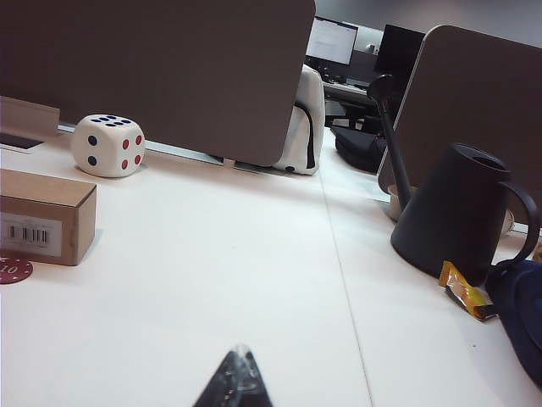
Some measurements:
To reach the dark red chip at 13,271, the hand has to go left.
The approach-axis offset between the TCP and the dark red chip at 13,271 is 20.8 centimeters.
